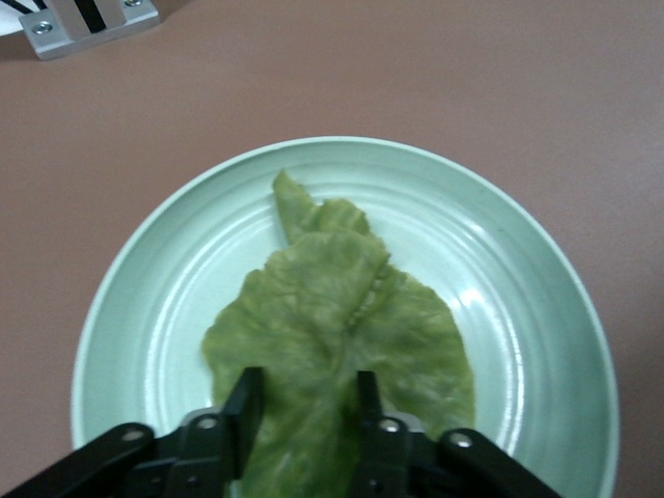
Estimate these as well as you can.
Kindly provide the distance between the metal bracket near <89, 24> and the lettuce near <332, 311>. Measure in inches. 9.6 inches
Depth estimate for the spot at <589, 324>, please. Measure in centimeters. 15.9 centimeters
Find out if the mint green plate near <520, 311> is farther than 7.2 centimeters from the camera Yes
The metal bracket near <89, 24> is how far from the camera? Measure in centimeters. 25.1 centimeters
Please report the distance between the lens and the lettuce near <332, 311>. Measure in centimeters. 16.0 centimeters
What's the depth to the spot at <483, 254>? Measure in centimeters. 18.4 centimeters
